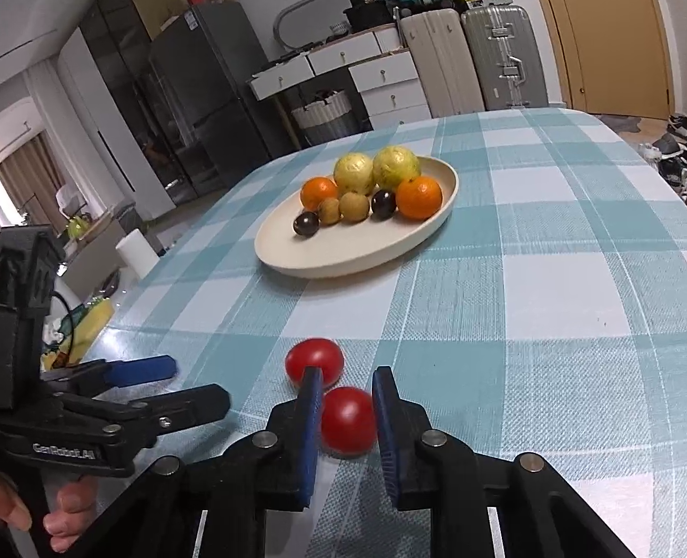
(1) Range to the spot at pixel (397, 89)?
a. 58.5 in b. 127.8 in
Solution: a. 58.5 in
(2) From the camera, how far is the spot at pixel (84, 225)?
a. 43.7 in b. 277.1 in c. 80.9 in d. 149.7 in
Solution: a. 43.7 in
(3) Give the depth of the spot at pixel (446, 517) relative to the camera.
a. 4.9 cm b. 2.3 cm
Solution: a. 4.9 cm
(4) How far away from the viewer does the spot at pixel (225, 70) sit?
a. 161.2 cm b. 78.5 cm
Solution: a. 161.2 cm
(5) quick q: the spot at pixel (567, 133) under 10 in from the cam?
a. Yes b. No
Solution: b. No
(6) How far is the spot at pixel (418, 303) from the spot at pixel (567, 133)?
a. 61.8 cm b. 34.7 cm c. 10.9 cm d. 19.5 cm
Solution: b. 34.7 cm
